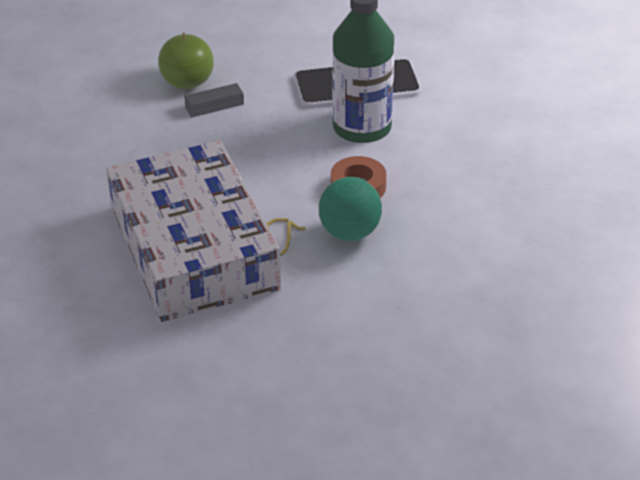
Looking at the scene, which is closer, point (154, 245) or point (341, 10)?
point (154, 245)

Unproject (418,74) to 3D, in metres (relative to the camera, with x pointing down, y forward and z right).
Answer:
(-0.198, 1.817, 0.118)

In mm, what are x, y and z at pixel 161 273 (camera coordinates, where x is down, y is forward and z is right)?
(33, 1475, -154)

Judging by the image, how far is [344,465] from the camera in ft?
4.492

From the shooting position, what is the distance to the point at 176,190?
1569mm

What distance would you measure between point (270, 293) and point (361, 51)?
0.292 meters

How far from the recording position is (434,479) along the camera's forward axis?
1356mm

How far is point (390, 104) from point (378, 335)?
328 mm

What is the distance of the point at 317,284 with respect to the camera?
5.072ft

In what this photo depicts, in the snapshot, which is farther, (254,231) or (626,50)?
(626,50)

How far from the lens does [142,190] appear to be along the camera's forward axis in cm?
156.9

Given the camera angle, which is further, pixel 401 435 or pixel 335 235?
pixel 335 235

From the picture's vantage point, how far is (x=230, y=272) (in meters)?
1.497

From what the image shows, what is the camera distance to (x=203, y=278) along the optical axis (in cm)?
148.9

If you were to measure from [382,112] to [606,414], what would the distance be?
1.517 ft

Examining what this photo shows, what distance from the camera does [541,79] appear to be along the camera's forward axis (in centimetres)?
180.7

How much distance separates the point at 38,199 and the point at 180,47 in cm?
25.5
